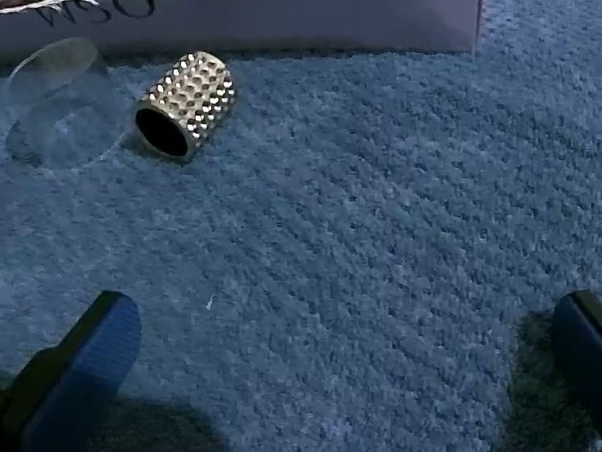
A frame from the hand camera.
**which of the pink box seen at (311,15) and the studded silver cylinder seen at (186,106) does the camera see from farther away
Format: JSON**
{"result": "pink box"}

**Let me check the distance from the studded silver cylinder seen at (186,106) to the pink box seen at (311,15). In mm, please. No need to be exact. Format: JSON**
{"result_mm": 61}

**I'm curious how long the studded silver cylinder seen at (186,106) is. In mm, please. No need to be exact. Format: JSON**
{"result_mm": 38}

